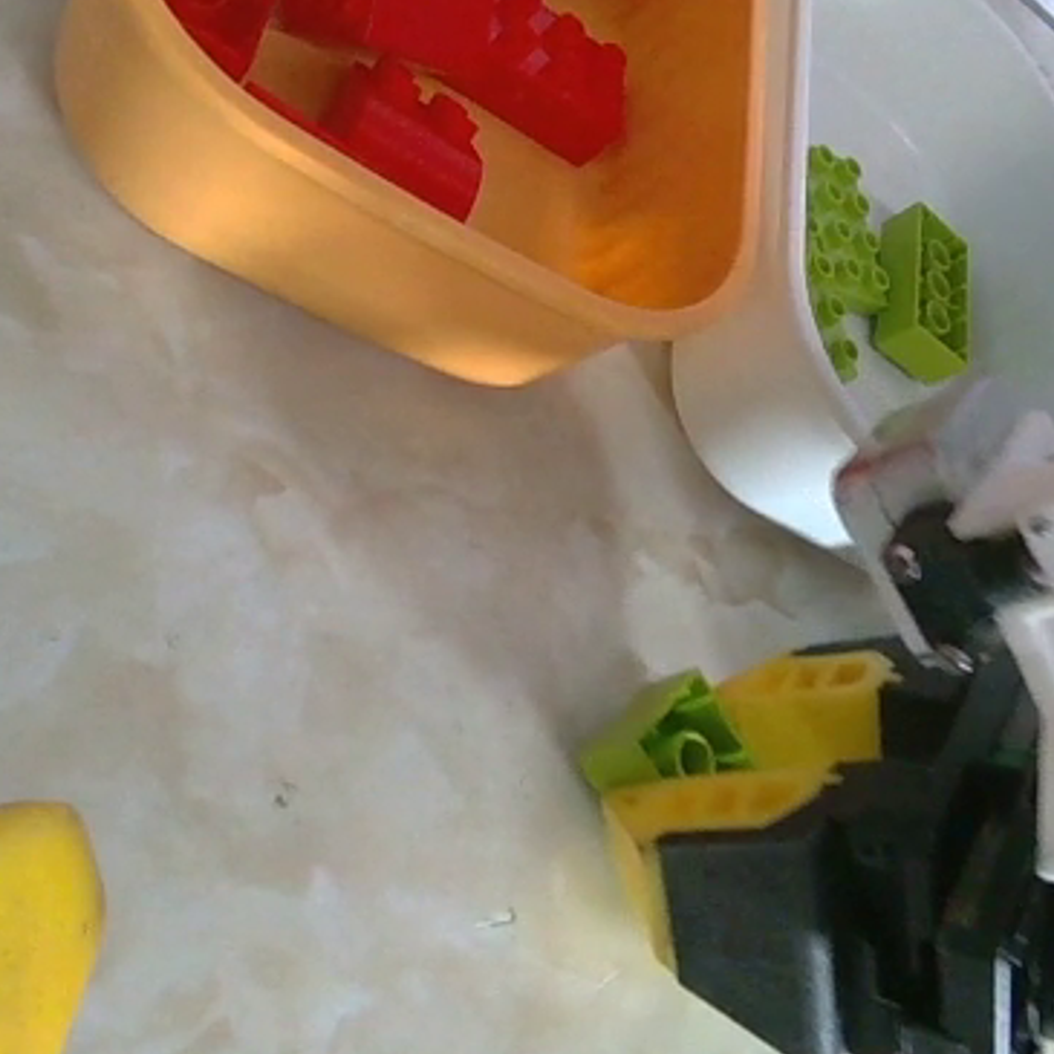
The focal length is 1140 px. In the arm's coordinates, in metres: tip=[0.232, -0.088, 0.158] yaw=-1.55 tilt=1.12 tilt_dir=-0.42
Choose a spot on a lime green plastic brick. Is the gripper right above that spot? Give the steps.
Lime green plastic brick: at (668, 732)
Spot straight below the gripper: (73, 963)
Gap right in the image: about 0.117 m
Gap up in the image: about 0.058 m
Image right, in the arm's axes = (cos(yaw), sin(yaw)) = (cos(-1.55), sin(-1.55)) = (0.021, -1.000)
Image up, in the arm's axes = (-sin(yaw), cos(yaw)) = (1.000, 0.021)
Move = gap right * image right + gap up * image up = 0.117 * (0.021, -1.000) + 0.058 * (1.000, 0.021) = (0.060, -0.116) m
New position = tip + move = (0.232, -0.088) + (0.060, -0.116) = (0.292, -0.204) m
Length of the move = sqrt(0.060^2 + (-0.116)^2) = 0.131 m
Lined up (within 0.02 m)? 0.131 >= 0.02, so no
